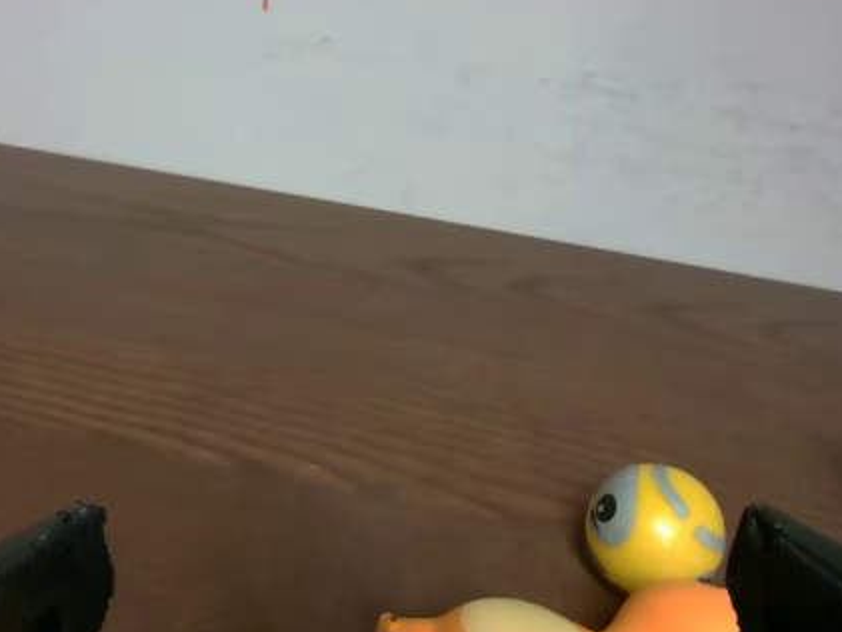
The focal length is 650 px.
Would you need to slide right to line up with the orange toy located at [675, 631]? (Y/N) Y
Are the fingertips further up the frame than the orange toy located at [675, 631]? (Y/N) Y
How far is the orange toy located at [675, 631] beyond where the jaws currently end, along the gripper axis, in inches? 3.0 inches
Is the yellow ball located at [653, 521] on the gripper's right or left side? right
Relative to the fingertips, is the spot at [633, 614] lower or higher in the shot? lower
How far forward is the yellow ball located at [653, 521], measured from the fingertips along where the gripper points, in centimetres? 13.0 centimetres
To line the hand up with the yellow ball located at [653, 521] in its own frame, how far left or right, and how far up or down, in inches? 3.9 inches right and 4.8 inches down
